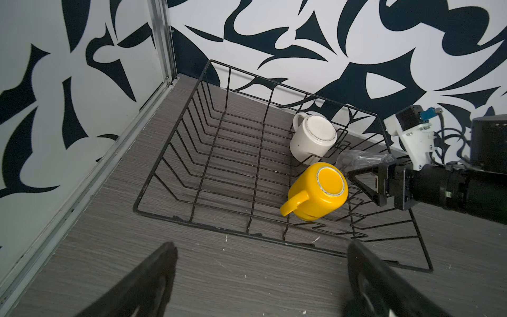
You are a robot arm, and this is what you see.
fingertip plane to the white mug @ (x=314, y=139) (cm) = 28.1
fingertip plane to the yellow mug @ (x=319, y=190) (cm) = 16.2
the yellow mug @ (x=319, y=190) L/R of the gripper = right
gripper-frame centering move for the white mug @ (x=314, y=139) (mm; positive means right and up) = +118, -56
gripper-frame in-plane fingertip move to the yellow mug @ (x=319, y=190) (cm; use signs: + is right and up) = +9.7, -8.9
